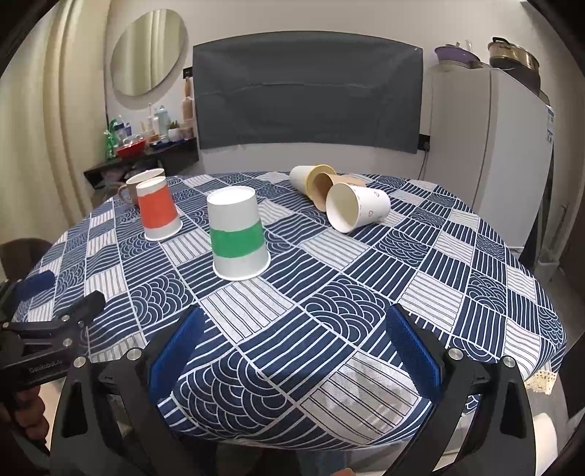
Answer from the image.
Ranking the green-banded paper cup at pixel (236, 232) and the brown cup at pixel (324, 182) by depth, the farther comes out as the brown cup.
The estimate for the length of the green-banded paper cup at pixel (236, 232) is 106 millimetres.
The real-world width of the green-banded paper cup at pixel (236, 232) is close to 58 millimetres.
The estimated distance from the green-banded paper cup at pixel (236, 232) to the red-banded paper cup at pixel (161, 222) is 176 millimetres.
